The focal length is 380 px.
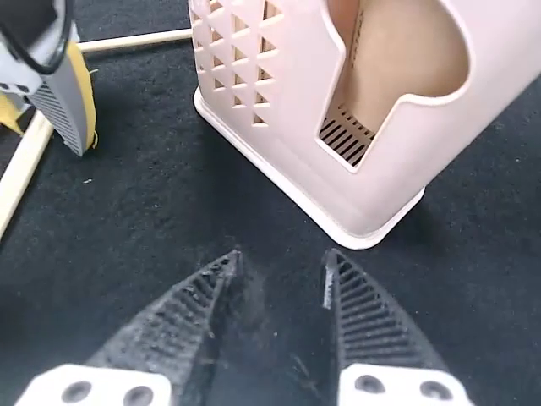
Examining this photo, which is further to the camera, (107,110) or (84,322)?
(107,110)

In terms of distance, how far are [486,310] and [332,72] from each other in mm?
146

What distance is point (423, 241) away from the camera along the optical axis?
20.8cm

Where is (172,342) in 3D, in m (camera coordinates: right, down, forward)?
(-0.022, 0.034, 0.090)

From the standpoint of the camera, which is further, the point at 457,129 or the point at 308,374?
the point at 308,374

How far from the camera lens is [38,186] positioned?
204 millimetres

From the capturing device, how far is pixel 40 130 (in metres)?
0.218

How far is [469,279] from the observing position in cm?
20.1

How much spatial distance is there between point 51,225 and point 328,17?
0.163 metres

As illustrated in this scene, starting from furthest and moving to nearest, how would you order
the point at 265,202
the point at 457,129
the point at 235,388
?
the point at 265,202 → the point at 235,388 → the point at 457,129

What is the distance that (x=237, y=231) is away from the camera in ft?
0.646

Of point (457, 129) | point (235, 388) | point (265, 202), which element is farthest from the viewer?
point (265, 202)

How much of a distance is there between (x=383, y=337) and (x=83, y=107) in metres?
0.178

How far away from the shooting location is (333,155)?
0.169m

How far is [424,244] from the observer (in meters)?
0.207

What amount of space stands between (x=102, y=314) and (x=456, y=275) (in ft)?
0.578

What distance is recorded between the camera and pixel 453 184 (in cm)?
22.7

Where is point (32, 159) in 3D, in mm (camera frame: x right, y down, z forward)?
(-127, -21, 210)

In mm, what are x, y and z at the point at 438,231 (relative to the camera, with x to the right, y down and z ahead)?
(95, 19, 212)

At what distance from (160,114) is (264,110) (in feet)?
0.242

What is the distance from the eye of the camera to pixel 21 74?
0.556 feet

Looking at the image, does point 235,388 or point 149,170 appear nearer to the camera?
point 235,388

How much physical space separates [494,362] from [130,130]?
0.738 feet
